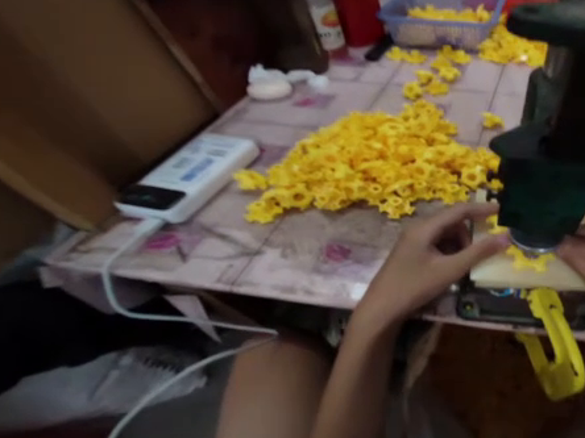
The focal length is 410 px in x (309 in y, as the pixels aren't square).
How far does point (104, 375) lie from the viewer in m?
1.092

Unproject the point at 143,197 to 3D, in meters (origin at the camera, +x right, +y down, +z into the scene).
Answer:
(-0.134, -0.032, 0.511)

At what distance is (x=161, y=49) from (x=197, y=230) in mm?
280

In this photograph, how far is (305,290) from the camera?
0.409m

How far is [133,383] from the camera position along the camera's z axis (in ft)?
3.676

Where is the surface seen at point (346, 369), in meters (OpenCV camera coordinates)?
(0.041, 0.147, 0.332)

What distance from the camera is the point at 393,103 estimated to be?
23.09 inches

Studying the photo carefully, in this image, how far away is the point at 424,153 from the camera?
43.4 cm

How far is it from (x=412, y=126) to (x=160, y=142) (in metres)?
0.296

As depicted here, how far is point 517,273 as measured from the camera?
30.2cm

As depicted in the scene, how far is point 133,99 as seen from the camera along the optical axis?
52.5 centimetres

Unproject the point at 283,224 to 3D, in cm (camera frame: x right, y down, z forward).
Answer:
(-0.6, 0.8, 47.3)

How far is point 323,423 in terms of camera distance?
0.337m

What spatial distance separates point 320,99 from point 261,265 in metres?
0.358

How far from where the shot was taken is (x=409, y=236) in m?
0.326
